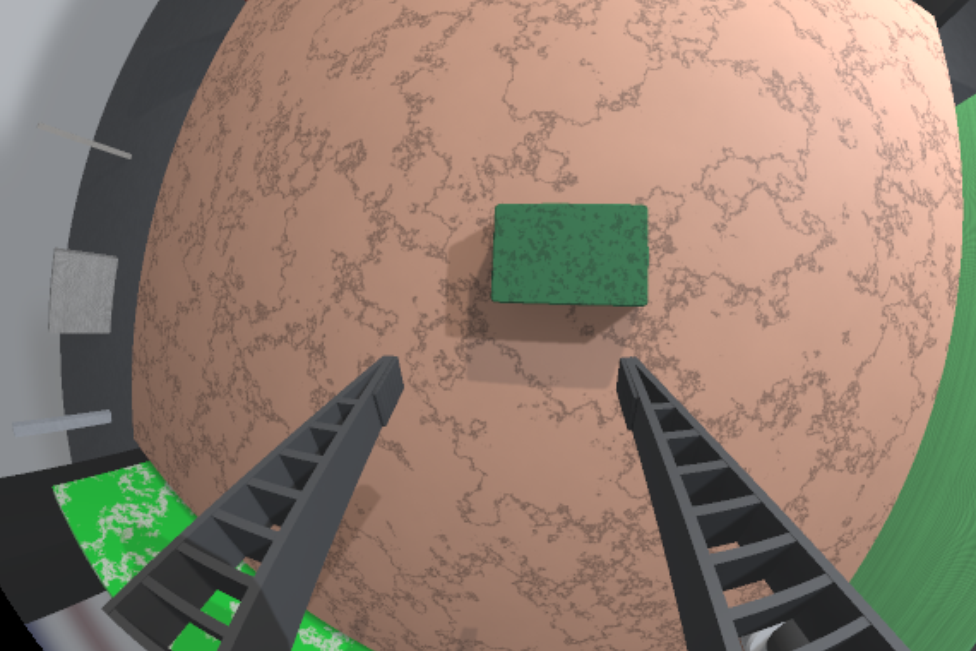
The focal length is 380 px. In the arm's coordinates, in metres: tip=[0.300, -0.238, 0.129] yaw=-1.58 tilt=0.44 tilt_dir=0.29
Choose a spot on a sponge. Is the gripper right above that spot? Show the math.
Sponge: at (571, 254)
Where the gripper would land: (547, 341)
Gap right in the picture: about 0.018 m
Gap up in the picture: about 0.051 m
Picture right, in the arm's axes = (cos(yaw), sin(yaw)) = (cos(-1.58), sin(-1.58)) = (-0.009, -1.000)
Picture up, in the arm's axes = (-sin(yaw), cos(yaw)) = (1.000, -0.009)
Move = gap right * picture right + gap up * picture up = 0.018 * (-0.009, -1.000) + 0.051 * (1.000, -0.009) = (0.051, -0.018) m
Target = tip + move = (0.300, -0.238) + (0.051, -0.018) = (0.351, -0.256) m
Length of the move = sqrt(0.051^2 + (-0.018)^2) = 0.054 m
Lined up (within 0.02 m)? 0.054 >= 0.02, so no
